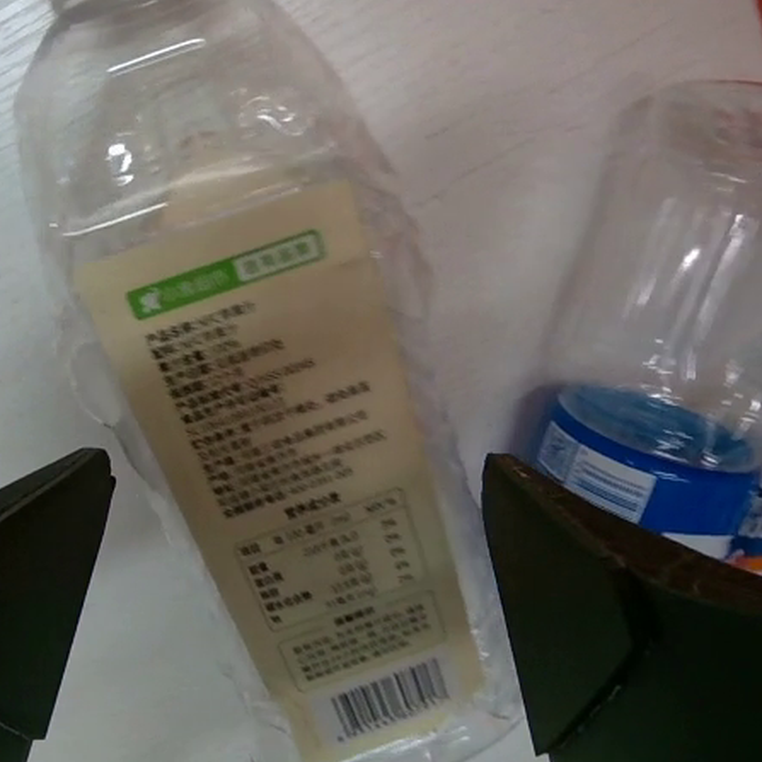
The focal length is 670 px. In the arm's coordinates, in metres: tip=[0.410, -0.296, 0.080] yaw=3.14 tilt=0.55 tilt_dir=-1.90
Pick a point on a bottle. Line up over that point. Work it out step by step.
Bottle: at (229, 239)
Where the gripper would land: (292, 466)
Gap right in the picture ≈ -0.012 m
Gap up in the picture ≈ 0.053 m
Picture right, in the arm's axes = (cos(yaw), sin(yaw)) = (cos(3.14), sin(3.14)) = (-1.000, 0.002)
Picture up, in the arm's axes = (-sin(yaw), cos(yaw)) = (-0.002, -1.000)
Move = gap right * picture right + gap up * picture up = -0.012 * (-1.000, 0.002) + 0.053 * (-0.002, -1.000) = (0.012, -0.053) m
Goal = tip + move = (0.410, -0.296) + (0.012, -0.053) = (0.422, -0.349) m
Length of the move = sqrt(0.012^2 + (-0.053)^2) = 0.054 m
Lined up before the move (within 0.02 m)? 0.054 >= 0.02, so no
